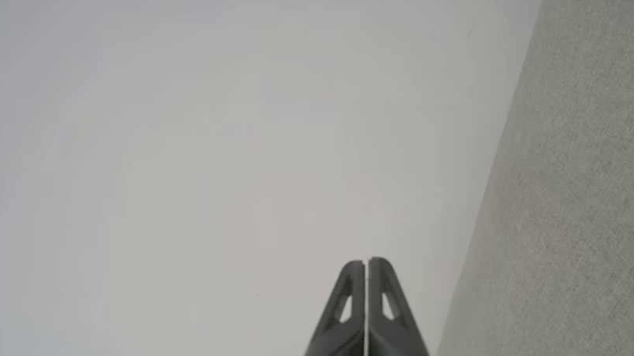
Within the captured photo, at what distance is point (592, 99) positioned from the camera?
20.8 centimetres

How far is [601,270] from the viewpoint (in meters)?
0.186

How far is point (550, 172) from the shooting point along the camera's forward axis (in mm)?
248

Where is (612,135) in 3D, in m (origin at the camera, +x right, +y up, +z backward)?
(0.155, 0.023, -0.187)

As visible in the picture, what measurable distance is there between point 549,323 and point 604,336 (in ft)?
0.175

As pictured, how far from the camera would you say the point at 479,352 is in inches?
14.20

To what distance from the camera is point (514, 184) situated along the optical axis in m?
0.314

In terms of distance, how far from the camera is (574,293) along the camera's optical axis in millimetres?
205

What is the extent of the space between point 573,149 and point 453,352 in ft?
1.114

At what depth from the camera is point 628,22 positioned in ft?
0.598

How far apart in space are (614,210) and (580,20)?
0.430 ft

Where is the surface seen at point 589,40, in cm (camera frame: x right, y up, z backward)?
(16.4, 8.4, -21.8)

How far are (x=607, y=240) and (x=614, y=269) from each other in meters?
0.016

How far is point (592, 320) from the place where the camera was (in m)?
0.188

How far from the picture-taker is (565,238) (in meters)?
0.222

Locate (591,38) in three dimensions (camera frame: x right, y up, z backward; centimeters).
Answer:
(16.4, 8.5, -21.7)
